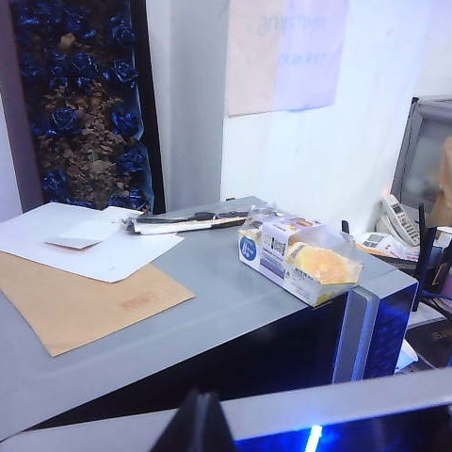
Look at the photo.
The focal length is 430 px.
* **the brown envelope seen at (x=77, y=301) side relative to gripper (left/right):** left
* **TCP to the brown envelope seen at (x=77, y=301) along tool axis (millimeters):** 260
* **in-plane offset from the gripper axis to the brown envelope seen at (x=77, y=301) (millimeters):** 154 to the left and 184 down
